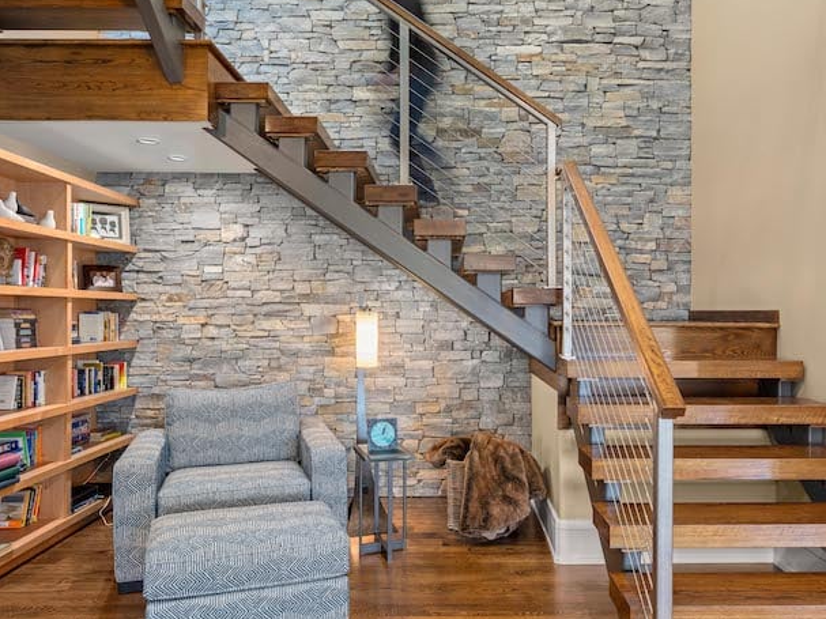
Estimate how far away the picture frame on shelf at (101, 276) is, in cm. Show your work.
Opposite edges: (81, 278), (121, 278)
Physical size ≈ 25.5 cm
Size in pixels = 121 − 81 = 40 px
Focal length ≈ 670 px
Distance = focal length × physical size ÷ size in pixels = 670 × 25.5 ÷ 40 = 427.1 cm
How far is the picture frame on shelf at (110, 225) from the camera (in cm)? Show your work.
Opposite edges: (90, 223), (130, 223)
Physical size ≈ 25.7 cm
Size in pixels = 130 − 90 = 40 px
Distance = focal length × physical size ÷ size in pixels = 670 × 25.7 ÷ 40 = 430.5 cm
